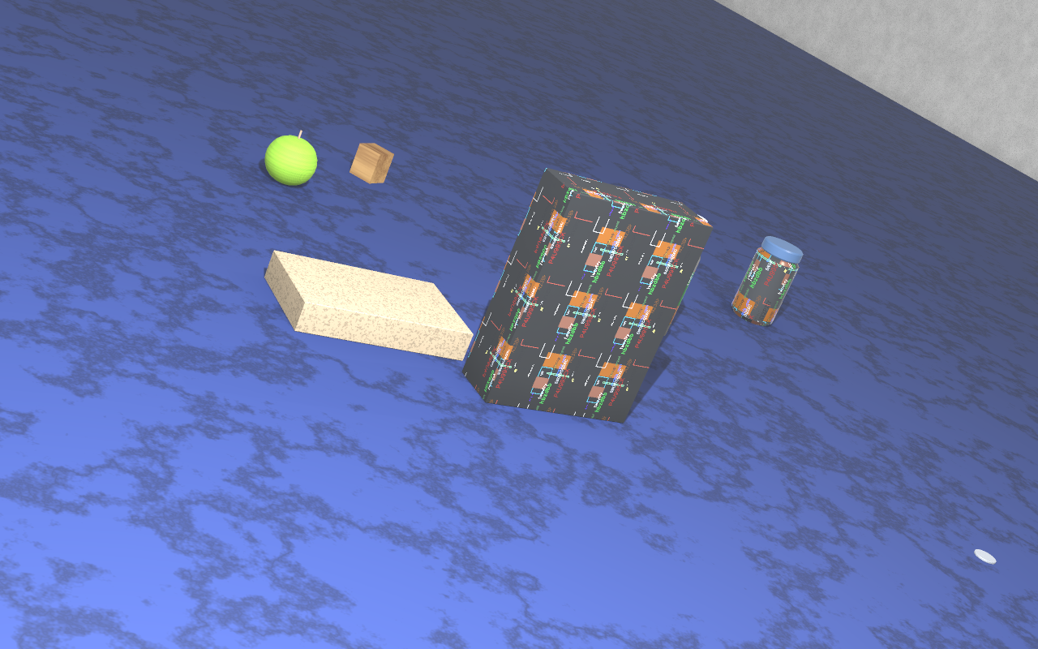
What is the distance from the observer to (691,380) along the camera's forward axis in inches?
63.08

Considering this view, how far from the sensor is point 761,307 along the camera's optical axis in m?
1.90

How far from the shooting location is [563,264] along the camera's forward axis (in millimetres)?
1284

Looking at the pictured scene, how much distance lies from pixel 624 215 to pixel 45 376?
522mm

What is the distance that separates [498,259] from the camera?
1.74 metres

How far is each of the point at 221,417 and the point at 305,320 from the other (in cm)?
21.8

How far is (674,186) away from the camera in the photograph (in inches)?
99.23

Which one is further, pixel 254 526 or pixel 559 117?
pixel 559 117

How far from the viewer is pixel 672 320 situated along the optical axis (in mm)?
1714

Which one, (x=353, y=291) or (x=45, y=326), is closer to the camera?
(x=45, y=326)

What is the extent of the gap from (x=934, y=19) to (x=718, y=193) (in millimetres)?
3239

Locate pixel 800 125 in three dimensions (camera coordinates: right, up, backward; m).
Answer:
(0.770, 0.544, -3.895)

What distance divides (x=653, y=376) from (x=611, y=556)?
456 millimetres

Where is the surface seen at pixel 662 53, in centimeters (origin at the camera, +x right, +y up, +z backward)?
(42.0, 78.9, -415.8)

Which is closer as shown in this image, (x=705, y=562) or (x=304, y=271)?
(x=705, y=562)

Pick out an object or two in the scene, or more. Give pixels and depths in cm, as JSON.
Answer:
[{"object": "block", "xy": [371, 163], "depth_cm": 181.5}, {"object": "coin", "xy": [984, 556], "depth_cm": 144.8}]

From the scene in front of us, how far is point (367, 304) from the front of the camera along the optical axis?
4.416ft

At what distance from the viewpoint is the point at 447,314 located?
140.4cm
